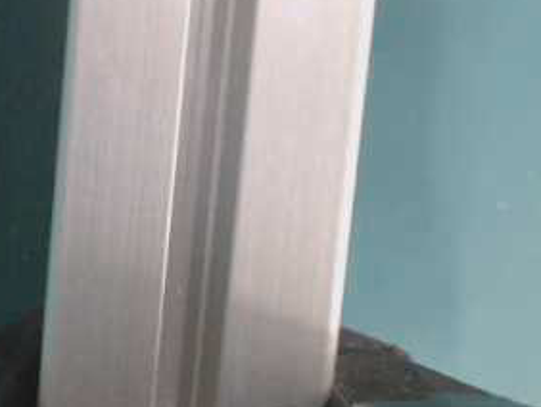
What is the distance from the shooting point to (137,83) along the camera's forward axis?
0.389 ft

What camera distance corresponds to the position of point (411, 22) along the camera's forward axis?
0.605 ft

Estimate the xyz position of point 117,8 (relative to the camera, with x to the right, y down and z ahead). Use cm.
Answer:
(-1.5, -1.9, 11.8)

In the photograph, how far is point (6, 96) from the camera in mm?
171

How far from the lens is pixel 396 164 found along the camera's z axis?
0.186 metres

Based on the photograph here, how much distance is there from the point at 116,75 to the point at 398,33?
2.94 inches

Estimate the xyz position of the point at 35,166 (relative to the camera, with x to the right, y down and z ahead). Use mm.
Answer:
(-33, -5, 172)

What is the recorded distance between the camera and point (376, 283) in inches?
7.38

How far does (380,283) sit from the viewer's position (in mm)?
188

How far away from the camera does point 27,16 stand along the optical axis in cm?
17.0

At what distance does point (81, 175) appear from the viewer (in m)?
0.117

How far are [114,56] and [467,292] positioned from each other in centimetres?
8.9

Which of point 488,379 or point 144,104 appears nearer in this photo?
point 144,104

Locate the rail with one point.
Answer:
(200,275)

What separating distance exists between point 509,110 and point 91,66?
89 mm
